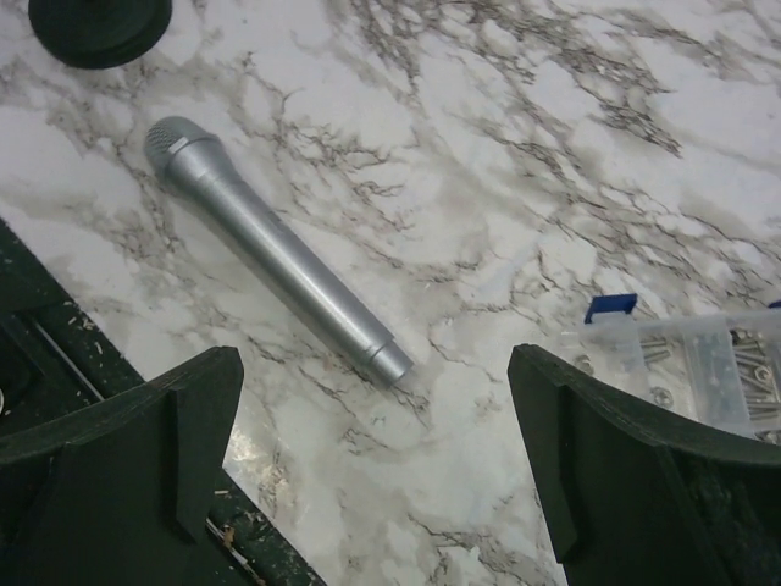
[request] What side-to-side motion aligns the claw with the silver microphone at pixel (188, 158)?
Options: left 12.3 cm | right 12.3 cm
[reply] left 12.3 cm
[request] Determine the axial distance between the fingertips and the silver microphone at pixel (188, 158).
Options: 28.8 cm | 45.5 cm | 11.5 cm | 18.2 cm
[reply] 18.2 cm
